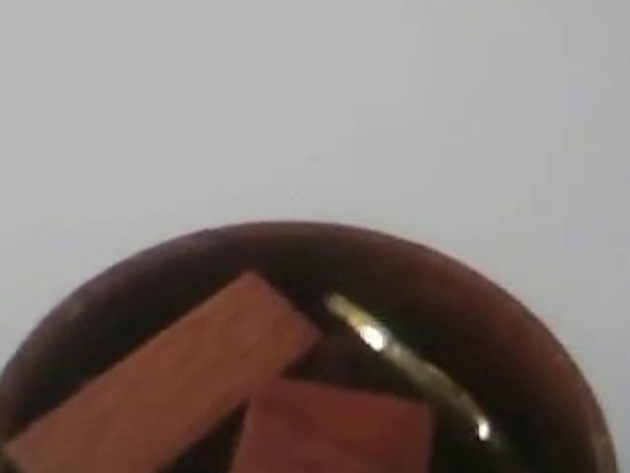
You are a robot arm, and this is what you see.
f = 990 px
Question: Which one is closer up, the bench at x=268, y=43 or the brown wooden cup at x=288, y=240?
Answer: The brown wooden cup is closest.

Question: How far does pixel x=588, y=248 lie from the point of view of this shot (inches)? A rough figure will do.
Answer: Around 10 in.

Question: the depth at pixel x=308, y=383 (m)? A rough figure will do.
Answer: It's about 0.11 m away.

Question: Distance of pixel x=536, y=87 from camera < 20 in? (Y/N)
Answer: Y.

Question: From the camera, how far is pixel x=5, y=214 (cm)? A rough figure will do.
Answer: Roughly 25 cm from the viewpoint.

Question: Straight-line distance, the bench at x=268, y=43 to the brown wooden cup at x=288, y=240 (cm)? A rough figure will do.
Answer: It's about 21 cm.

